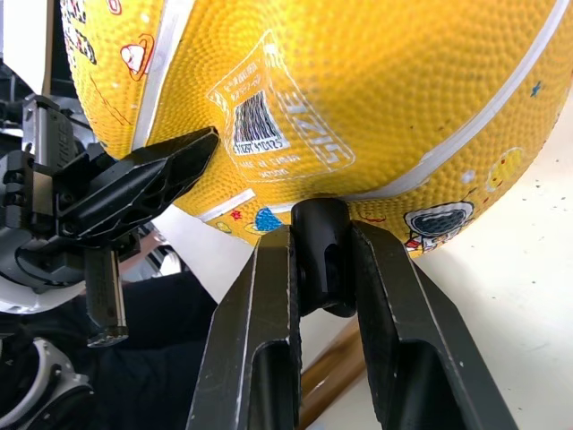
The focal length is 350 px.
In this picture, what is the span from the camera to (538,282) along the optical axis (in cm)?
15.6

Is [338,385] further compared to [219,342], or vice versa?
[338,385]

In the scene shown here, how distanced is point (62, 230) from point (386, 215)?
12.5 cm

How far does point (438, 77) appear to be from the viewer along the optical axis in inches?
2.54

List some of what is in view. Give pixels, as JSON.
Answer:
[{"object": "needle", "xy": [320, 235]}]

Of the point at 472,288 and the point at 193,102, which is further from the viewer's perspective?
the point at 472,288

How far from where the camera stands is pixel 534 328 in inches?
6.18

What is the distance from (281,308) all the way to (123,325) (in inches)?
5.02

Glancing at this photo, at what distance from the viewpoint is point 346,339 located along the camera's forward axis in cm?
22.3

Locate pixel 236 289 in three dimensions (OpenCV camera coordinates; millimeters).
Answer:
(-10, 16, 70)

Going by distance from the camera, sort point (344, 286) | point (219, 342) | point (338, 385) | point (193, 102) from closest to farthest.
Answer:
1. point (219, 342)
2. point (344, 286)
3. point (193, 102)
4. point (338, 385)

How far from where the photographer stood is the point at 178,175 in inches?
5.13

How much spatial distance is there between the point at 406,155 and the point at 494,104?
20 millimetres

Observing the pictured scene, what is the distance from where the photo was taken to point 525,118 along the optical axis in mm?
79

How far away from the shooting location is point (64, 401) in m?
0.28

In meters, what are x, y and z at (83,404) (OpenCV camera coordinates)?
(-0.171, 0.165, 0.295)

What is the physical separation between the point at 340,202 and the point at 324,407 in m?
0.20

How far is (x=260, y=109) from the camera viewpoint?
8.4 cm
